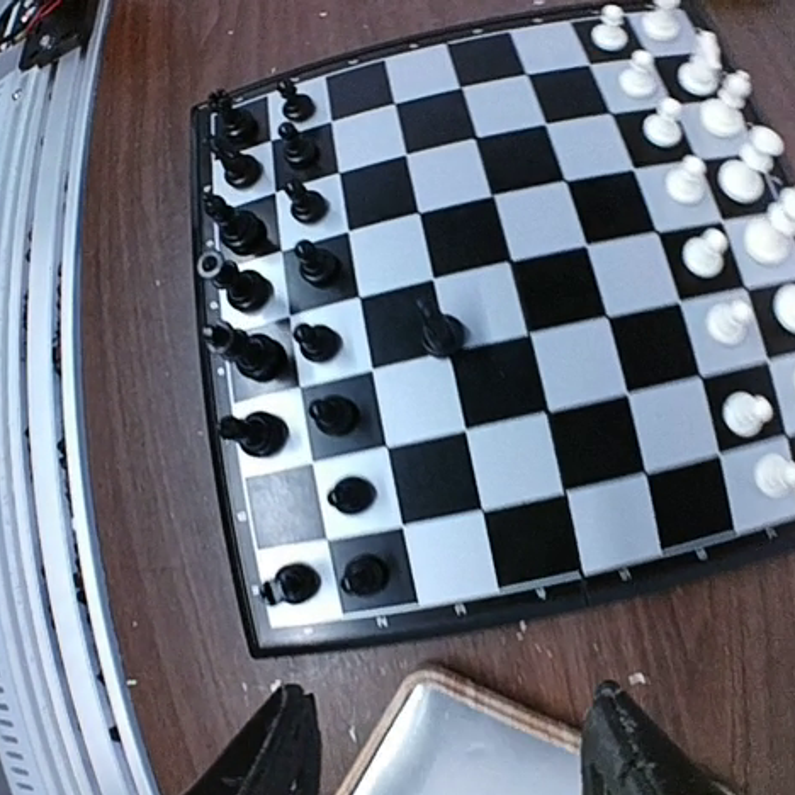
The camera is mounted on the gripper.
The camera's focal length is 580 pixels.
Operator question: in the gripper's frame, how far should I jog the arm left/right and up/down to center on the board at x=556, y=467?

right by 4.3 cm, then down by 2.2 cm

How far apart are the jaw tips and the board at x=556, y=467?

approx. 13.4 cm

